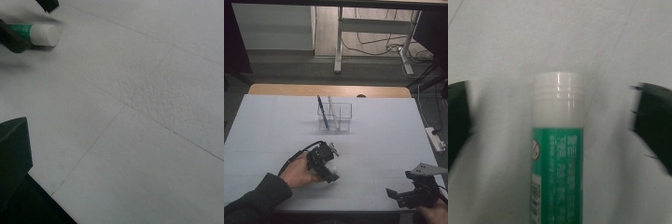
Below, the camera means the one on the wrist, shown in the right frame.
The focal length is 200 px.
Estimate how far from the lens the spot at pixel (620, 159) is.
Answer:
approx. 12.3 cm
Estimate how far from the lens the glue stick seen at (557, 154) is.
Answer:
approx. 9.0 cm
Estimate how far from the lens the spot at pixel (654, 65) is.
Answer:
approx. 13.2 cm
Estimate how far from the lens the spot at pixel (546, 71) is.
Answer:
approx. 11.7 cm
Estimate how far from the lens the spot at pixel (613, 48) is.
Answer:
approx. 12.7 cm
Estimate how far from the lens the spot at pixel (581, 190) is.
Answer:
approx. 9.5 cm
